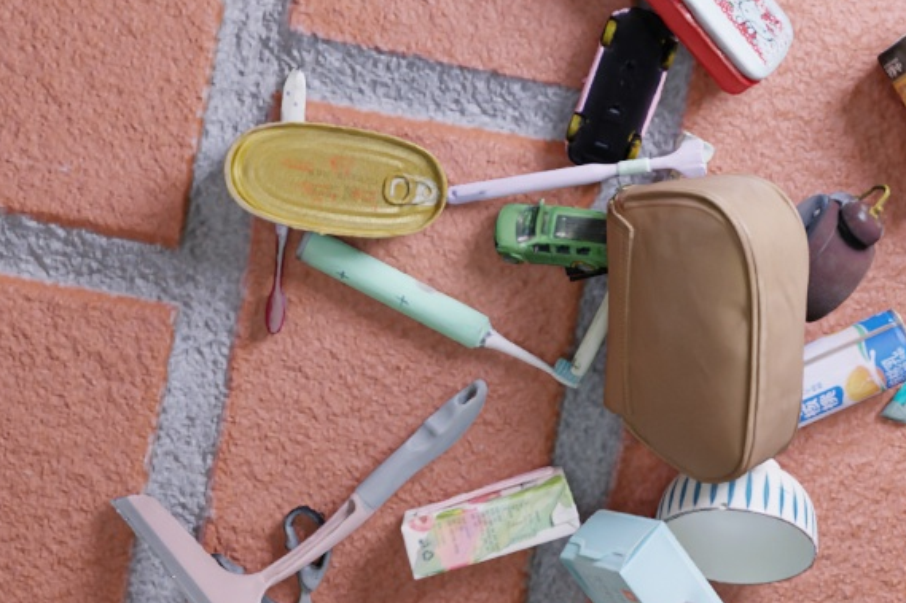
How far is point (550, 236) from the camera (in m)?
1.010
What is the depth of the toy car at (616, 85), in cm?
102.7
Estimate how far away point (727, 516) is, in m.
1.009
